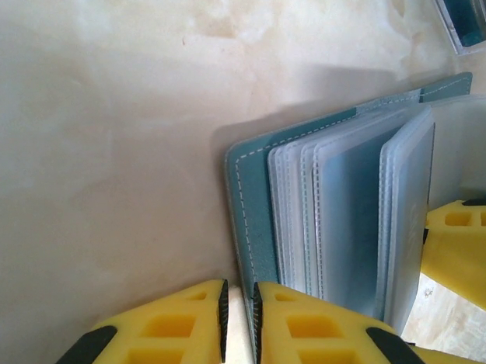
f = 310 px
(1) I want to know how far pixel <69, 194> is from the camera. In centimeters, please. Number only.
Solution: 6.4
(2) Range to pixel <10, 38>? In centimeters, please. Number only.
Solution: 5.4
(3) Which one's further back, pixel <461, 189> or pixel <38, 229>?
Solution: pixel <461, 189>
(4) Taking 4 cm as the threshold, is pixel <99, 127> beyond it from the camera?
Solution: yes
(5) For the log: distance between pixel <375, 51> and pixel <38, 229>? In centimeters, please. Number only.
Solution: 12.5
(6) What's the distance between pixel <10, 38> and pixel <99, 127>? In centimeters, please. Number only.
Solution: 2.1
